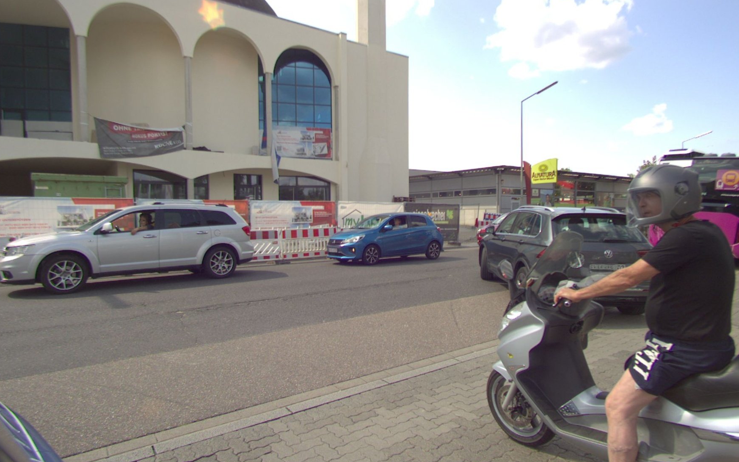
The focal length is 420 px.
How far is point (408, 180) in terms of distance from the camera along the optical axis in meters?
28.8

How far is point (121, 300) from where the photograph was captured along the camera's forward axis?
7.19 m

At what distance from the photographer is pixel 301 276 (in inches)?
391

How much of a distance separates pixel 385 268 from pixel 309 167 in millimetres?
13776

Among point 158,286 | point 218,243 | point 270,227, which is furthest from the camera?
point 270,227

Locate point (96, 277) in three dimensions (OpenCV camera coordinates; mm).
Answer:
(-5221, 856, 7987)

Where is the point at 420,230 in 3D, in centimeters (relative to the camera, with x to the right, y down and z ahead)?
(156, -2, 1293)

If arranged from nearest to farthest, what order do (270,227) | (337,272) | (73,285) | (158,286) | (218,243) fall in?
(73,285) → (158,286) → (218,243) → (337,272) → (270,227)

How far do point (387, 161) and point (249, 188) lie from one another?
8.76 metres

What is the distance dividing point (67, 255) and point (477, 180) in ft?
103

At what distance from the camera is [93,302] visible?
6988mm

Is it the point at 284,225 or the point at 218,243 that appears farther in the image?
the point at 284,225

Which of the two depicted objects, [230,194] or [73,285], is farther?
[230,194]

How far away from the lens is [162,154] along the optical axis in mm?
19320

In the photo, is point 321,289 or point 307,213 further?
point 307,213

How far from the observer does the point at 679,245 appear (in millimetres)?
2047

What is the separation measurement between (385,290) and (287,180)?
17.8 m

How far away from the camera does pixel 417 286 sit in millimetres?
8677

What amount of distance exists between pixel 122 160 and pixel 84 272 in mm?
12444

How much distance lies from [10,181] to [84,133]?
14.5 m

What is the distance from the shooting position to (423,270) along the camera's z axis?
11038mm

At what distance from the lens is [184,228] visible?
34.3ft

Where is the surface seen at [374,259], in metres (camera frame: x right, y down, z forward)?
(0.13, 0.77, 11.89)
